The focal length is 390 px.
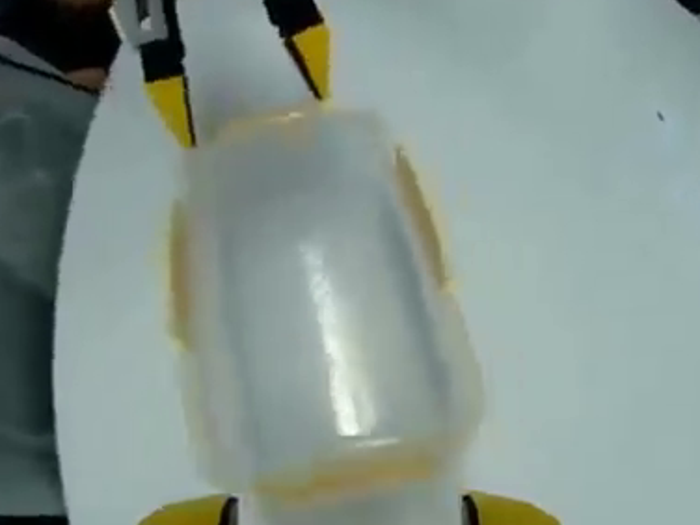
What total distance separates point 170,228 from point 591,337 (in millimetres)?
293

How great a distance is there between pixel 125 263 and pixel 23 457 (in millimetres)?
162

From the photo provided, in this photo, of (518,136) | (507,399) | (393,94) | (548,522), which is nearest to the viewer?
(548,522)

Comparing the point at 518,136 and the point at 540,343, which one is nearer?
the point at 540,343

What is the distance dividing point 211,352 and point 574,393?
0.216m

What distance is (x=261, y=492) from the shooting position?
180 mm

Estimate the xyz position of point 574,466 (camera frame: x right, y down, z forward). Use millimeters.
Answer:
(127, 110, 173)

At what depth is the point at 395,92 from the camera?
12.47 inches

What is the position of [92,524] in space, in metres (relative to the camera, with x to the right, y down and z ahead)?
(-0.166, 0.160, 0.169)

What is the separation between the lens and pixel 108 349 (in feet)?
0.737

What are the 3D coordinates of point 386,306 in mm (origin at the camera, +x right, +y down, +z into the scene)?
(21, 25, 226)

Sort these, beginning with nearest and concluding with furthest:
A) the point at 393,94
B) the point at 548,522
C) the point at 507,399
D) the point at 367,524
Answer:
the point at 548,522, the point at 367,524, the point at 507,399, the point at 393,94

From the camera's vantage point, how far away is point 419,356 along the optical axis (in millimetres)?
211

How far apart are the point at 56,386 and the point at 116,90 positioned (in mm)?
338

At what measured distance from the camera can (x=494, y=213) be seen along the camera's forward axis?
0.253 m

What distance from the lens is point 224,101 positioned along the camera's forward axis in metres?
0.329

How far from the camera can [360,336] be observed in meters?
0.219

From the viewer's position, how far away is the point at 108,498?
0.584 ft

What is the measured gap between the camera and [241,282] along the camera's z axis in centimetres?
24.0

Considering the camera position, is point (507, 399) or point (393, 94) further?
point (393, 94)

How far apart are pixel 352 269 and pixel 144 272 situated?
0.477ft

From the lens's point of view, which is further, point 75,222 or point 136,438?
point 75,222

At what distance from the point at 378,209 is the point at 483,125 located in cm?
12.2
